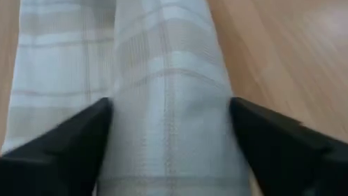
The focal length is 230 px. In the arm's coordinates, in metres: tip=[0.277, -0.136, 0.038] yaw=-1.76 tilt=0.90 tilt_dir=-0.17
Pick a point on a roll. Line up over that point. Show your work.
Roll: at (168, 70)
Going straight down, the gripper lands at: (170, 112)
Offset right in the image ≈ -0.001 m
Offset up in the image ≈ 0.014 m
Image right, in the arm's axes = (cos(yaw), sin(yaw)) = (cos(-1.76), sin(-1.76)) = (-0.188, -0.982)
Image up, in the arm's axes = (-sin(yaw), cos(yaw)) = (0.982, -0.188)
Move = offset right * image right + offset up * image up = -0.001 * (-0.188, -0.982) + 0.014 * (0.982, -0.188) = (0.014, -0.002) m
Goal = tip + move = (0.277, -0.136) + (0.014, -0.002) = (0.291, -0.138) m
Distance to move = sqrt(0.014^2 + (-0.002)^2) = 0.014 m
Lined up before moving (within 0.02 m)? 0.014 < 0.02, so yes
